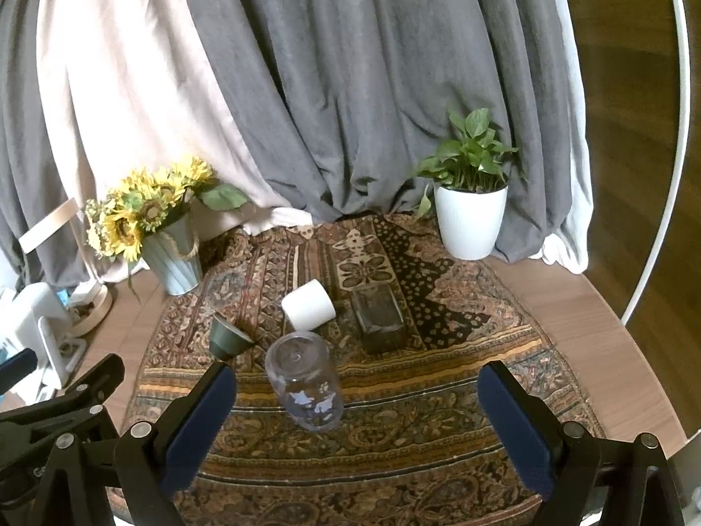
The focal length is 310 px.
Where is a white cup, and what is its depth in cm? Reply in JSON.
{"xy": [307, 310], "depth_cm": 45.0}
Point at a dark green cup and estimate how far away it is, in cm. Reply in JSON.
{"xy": [228, 335], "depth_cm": 41.6}
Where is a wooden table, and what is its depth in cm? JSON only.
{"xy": [578, 314], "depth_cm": 42.5}
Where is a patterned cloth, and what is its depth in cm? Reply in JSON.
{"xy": [402, 440], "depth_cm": 31.8}
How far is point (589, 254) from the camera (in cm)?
47.5
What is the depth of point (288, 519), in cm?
24.9
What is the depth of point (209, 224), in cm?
65.4
